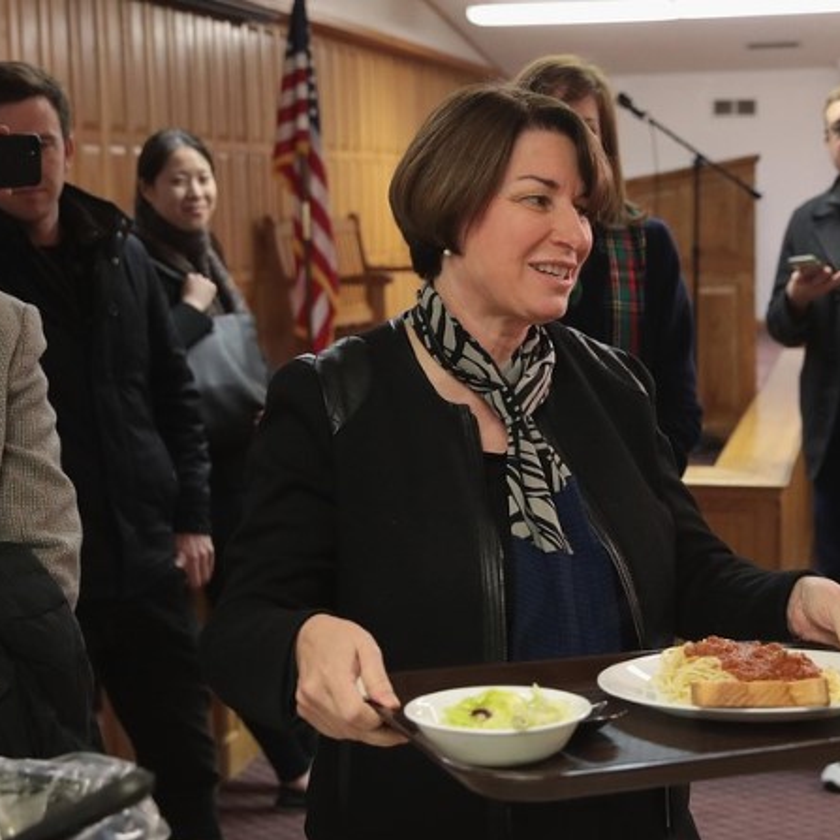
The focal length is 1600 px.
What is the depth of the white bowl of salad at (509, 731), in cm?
130.6
